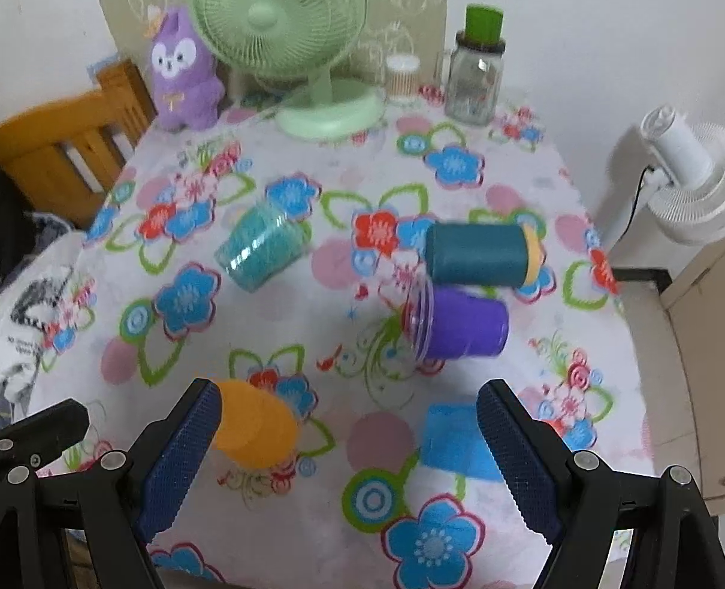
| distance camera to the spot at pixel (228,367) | 338 mm |
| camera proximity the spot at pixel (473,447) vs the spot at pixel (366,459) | the spot at pixel (473,447) |
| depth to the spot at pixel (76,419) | 109 mm |
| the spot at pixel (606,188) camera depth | 775 mm |
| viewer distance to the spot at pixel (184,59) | 446 mm |
